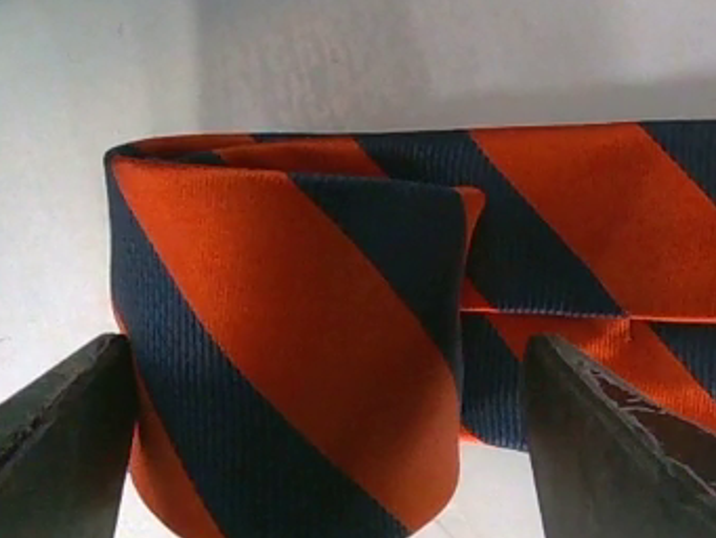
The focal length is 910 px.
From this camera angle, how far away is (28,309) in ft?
0.790

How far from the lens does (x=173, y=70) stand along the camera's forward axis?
20.8 centimetres

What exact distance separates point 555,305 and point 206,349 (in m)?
0.069

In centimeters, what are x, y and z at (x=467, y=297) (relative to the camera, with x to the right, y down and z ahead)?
(2.0, 0.5, 17.1)

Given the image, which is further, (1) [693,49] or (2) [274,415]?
(1) [693,49]

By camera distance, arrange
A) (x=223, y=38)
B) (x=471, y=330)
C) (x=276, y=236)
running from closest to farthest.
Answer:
(x=276, y=236)
(x=471, y=330)
(x=223, y=38)

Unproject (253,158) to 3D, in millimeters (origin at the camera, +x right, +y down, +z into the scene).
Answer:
(-18, -19, 155)

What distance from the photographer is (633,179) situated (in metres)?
0.156

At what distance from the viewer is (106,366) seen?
127 millimetres

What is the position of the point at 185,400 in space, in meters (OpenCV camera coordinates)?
(-0.024, 0.018, 0.127)

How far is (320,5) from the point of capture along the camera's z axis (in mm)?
188

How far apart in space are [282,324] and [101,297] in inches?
4.69

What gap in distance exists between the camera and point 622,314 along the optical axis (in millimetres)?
157

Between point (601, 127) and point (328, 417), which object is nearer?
point (328, 417)

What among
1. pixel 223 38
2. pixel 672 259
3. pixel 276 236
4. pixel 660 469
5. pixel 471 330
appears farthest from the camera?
pixel 223 38

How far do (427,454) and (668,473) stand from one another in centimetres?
4.9

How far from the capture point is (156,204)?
0.125 metres

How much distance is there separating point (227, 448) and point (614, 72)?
96 mm

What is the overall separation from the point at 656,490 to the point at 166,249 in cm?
7.0

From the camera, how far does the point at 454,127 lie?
0.583 feet

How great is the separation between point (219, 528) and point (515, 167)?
0.081 meters

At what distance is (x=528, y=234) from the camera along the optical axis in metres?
0.163
